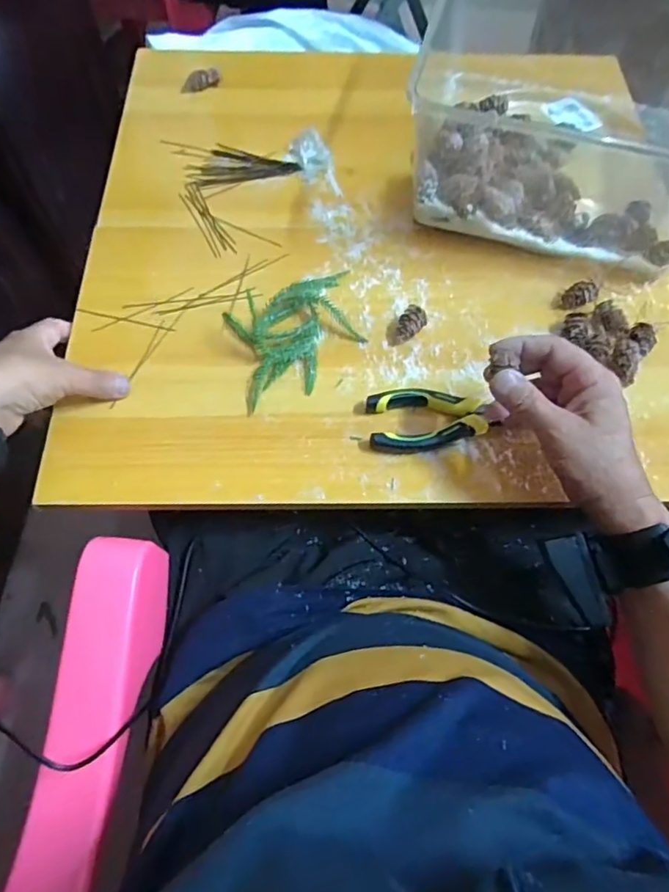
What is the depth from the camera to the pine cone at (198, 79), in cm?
65.4
